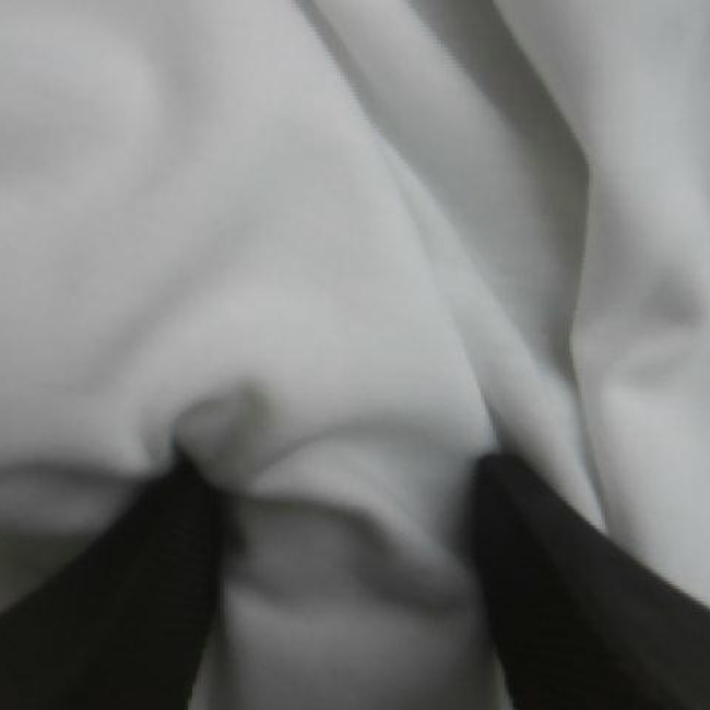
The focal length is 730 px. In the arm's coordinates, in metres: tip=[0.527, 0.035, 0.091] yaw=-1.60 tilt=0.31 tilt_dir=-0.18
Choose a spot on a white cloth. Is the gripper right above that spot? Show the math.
White cloth: pixel (343, 247)
Where the gripper would land: (352, 510)
Offset right in the image ≈ 0.000 m
Offset up in the image ≈ 0.042 m
Image right, in the arm's axes = (cos(yaw), sin(yaw)) = (cos(-1.60), sin(-1.60)) = (-0.029, -1.000)
Image up, in the arm's axes = (-sin(yaw), cos(yaw)) = (1.000, -0.029)
Move = offset right × image right + offset up × image up = 0.000 × (-0.029, -1.000) + 0.042 × (1.000, -0.029) = (0.042, -0.001) m
Goal = tip + move = (0.527, 0.035) + (0.042, -0.001) = (0.569, 0.034) m
Distance to move = √(0.042² + (-0.001)²) = 0.042 m
Lined up (within 0.02 m)? 0.042 ≥ 0.02, so no
